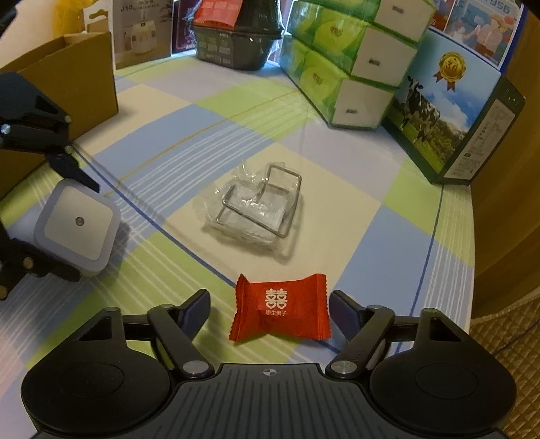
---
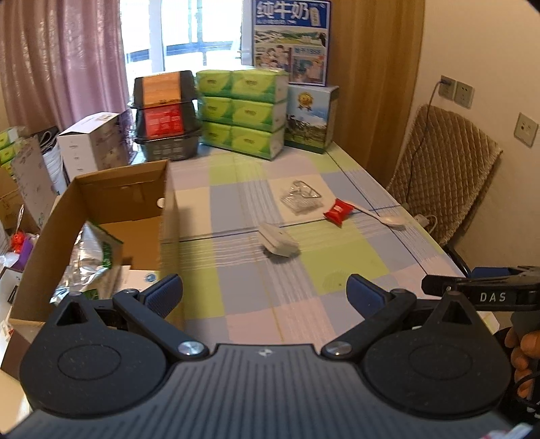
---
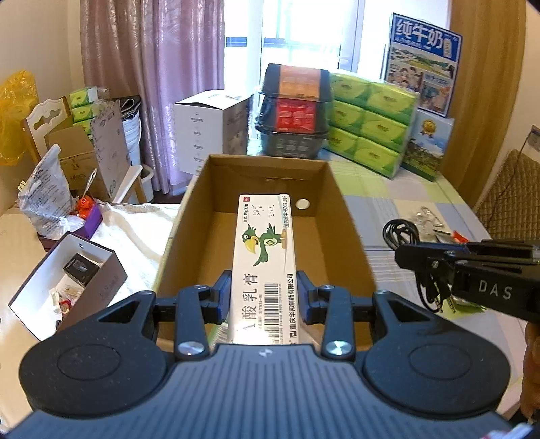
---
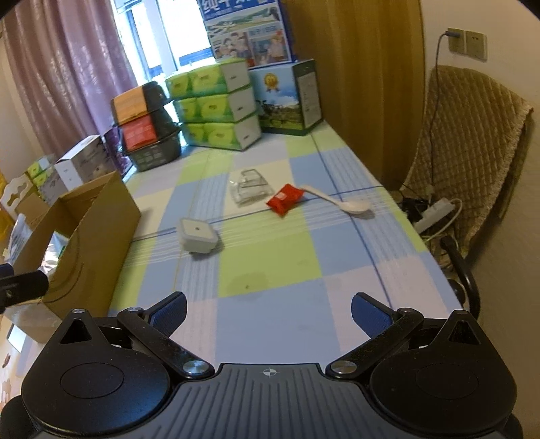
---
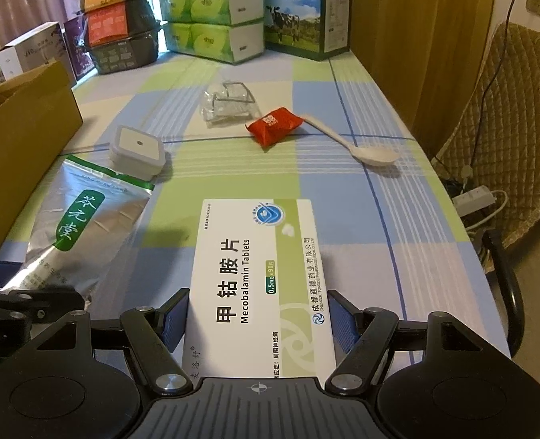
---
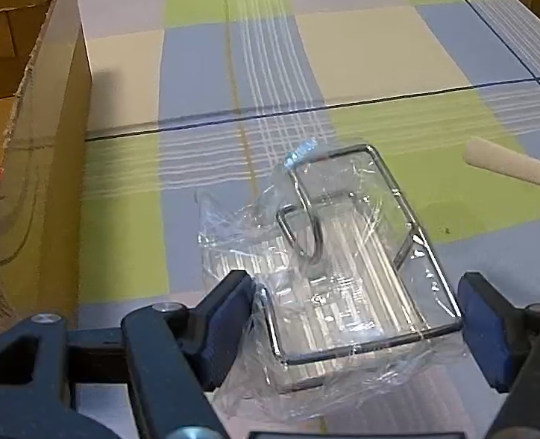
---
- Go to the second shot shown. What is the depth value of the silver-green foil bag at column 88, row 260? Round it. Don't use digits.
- twenty-nine centimetres
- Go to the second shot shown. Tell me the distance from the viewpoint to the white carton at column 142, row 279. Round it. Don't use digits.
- thirty-one centimetres
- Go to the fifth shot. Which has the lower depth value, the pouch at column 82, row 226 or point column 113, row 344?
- point column 113, row 344
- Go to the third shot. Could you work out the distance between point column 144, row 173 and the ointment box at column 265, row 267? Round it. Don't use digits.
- one hundred sixty-six centimetres
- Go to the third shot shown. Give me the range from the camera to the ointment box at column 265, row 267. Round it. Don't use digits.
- fifteen centimetres
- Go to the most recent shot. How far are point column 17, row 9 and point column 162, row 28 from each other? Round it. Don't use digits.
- eighteen centimetres
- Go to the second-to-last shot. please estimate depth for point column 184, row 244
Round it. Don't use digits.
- twenty-six centimetres
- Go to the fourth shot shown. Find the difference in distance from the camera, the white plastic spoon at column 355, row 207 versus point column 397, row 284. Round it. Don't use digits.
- eleven centimetres
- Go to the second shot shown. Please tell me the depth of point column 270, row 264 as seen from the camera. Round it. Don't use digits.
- forty-two centimetres
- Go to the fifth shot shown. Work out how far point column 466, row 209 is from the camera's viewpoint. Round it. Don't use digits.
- sixty-one centimetres
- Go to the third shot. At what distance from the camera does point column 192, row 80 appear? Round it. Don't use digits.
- one hundred thirty-seven centimetres
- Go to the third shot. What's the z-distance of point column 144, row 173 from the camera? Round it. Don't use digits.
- one hundred fifty-six centimetres
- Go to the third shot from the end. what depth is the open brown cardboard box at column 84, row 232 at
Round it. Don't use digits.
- thirty-three centimetres
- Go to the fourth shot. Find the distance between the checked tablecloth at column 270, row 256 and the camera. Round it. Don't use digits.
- thirty-eight centimetres
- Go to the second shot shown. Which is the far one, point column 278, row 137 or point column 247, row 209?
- point column 278, row 137
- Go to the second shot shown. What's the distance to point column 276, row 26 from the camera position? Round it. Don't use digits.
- fifty-seven centimetres
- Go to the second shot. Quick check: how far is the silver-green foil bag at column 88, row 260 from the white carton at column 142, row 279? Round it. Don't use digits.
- nine centimetres
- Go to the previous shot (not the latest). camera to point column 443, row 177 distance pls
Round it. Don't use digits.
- seventy-eight centimetres
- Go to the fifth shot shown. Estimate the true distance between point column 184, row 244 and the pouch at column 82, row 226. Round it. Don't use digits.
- ten centimetres
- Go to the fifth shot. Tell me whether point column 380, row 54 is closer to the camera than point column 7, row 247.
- no
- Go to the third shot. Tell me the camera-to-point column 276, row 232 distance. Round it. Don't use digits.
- sixteen centimetres
